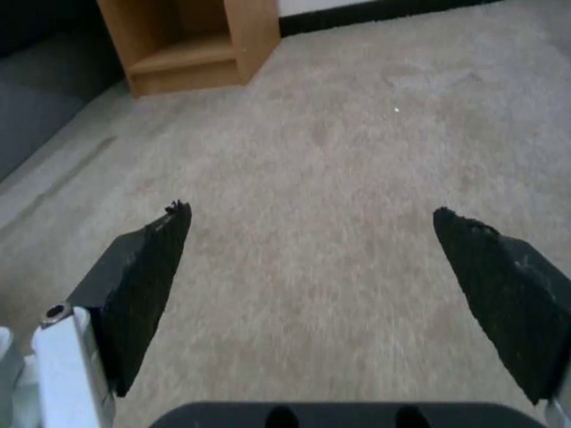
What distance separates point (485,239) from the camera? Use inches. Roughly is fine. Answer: 4 in
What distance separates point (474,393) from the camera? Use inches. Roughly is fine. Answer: 9 in
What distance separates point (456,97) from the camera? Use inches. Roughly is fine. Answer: 21 in
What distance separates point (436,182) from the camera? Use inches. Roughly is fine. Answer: 16 in
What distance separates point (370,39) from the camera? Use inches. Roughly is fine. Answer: 32 in
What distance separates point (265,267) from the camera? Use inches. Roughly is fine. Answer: 14 in
